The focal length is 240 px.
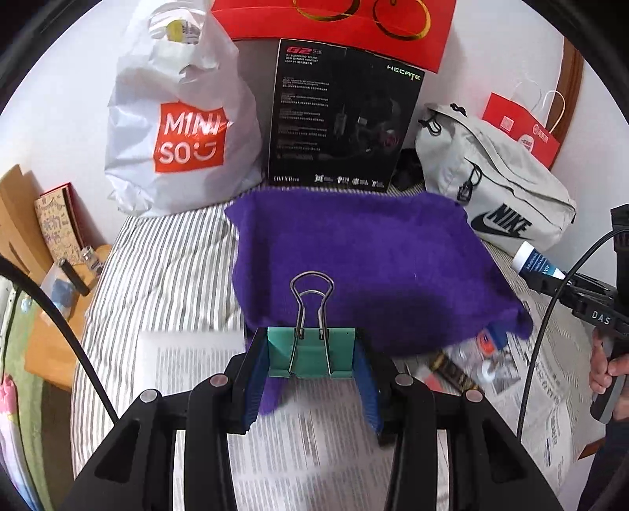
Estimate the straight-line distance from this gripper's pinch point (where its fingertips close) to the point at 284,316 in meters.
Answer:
0.096

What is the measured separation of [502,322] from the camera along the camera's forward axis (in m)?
0.218

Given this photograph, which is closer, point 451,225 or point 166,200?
point 166,200

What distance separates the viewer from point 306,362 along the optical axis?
0.349 feet

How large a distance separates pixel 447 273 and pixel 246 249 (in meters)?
0.256

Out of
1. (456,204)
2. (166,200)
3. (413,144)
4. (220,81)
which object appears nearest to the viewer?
(220,81)

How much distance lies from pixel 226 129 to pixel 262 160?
0.428ft

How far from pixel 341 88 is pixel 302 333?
1.026ft

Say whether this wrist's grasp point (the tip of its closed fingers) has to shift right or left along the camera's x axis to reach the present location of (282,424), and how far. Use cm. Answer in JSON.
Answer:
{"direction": "left", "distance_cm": 2.3}

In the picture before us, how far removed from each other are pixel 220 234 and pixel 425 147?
37.5 cm

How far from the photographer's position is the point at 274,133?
0.971ft

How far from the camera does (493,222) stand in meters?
0.322

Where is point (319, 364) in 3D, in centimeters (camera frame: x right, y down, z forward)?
(0.4, 4.2, 10.6)

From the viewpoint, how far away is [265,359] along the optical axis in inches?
4.02

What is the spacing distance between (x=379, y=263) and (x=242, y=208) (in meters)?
0.176

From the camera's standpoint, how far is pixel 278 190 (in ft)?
0.972

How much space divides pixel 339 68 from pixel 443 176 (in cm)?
23.8

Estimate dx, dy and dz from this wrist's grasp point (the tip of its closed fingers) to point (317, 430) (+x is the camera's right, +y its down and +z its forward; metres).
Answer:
(0.005, 0.092, 0.034)

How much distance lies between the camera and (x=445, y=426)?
6.1cm

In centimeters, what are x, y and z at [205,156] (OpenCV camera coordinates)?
(-11.9, -13.3, 23.3)

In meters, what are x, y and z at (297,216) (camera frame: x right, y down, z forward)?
(-0.017, -0.073, 0.304)

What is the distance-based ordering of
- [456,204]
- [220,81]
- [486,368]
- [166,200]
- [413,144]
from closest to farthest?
[220,81]
[486,368]
[166,200]
[456,204]
[413,144]

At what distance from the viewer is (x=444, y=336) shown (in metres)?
0.228

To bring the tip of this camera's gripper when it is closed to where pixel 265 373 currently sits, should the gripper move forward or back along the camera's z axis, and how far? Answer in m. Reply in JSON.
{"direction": "back", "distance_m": 0.031}

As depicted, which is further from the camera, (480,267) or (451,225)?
(451,225)

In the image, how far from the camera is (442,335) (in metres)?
0.228

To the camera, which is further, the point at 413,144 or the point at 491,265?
the point at 413,144
